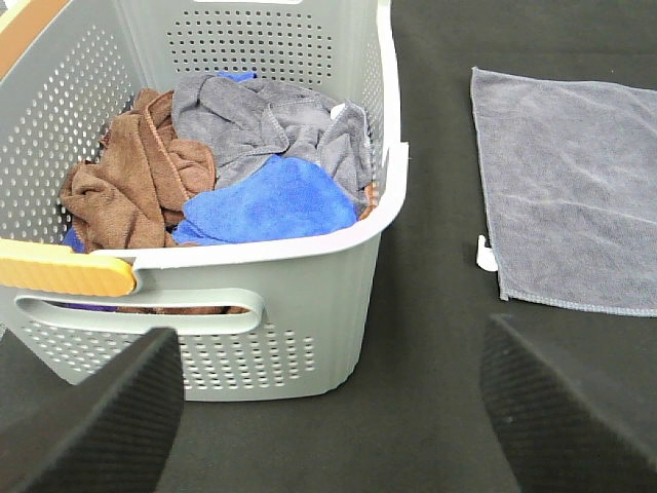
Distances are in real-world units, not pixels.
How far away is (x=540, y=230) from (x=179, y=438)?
35.3 centimetres

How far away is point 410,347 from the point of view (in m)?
0.394

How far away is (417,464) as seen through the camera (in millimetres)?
339

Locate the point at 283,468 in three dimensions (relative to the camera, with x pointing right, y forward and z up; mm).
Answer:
(-28, 338, -162)

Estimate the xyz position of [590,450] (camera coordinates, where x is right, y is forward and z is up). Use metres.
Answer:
(0.040, 0.077, -0.034)

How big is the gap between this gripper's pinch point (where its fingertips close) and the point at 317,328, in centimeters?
16.3

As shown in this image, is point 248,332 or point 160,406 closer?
point 160,406

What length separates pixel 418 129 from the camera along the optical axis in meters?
0.572

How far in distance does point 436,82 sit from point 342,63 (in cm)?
15.8

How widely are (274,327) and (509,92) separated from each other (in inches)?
18.82

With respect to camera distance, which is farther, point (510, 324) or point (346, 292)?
point (346, 292)

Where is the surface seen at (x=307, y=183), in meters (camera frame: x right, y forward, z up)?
(-0.017, 0.437, 0.035)

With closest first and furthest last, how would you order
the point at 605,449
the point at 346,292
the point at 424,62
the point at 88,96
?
the point at 605,449
the point at 346,292
the point at 88,96
the point at 424,62

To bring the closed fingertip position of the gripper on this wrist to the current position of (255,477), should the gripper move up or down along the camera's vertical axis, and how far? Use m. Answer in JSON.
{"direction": "down", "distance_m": 0.134}

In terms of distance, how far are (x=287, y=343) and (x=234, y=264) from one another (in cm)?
8.7

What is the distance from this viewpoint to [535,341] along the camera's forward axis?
0.335 ft

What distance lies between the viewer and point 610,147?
55.5cm

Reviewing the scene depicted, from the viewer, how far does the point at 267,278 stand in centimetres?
23.5

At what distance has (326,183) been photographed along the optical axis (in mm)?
440

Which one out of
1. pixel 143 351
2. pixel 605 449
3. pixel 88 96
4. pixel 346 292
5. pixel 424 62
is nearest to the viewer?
pixel 605 449

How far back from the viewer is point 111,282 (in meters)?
0.218

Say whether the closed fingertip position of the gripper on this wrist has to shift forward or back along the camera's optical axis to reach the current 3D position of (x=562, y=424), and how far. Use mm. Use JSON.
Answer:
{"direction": "back", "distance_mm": 35}

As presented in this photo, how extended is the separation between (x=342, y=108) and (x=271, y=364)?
0.916 feet

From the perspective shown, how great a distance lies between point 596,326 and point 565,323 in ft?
0.081

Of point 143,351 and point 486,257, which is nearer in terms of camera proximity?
point 143,351

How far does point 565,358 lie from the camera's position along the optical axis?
0.095 m

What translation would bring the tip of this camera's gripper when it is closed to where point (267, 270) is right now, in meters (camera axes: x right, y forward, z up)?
(-0.027, 0.109, 0.011)
